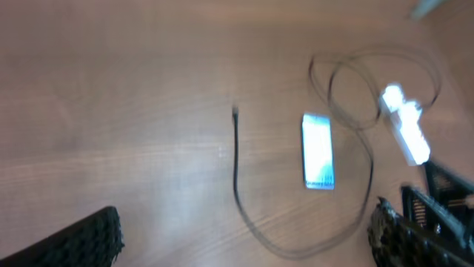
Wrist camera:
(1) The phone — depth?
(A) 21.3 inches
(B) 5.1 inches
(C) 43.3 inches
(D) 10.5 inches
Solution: A
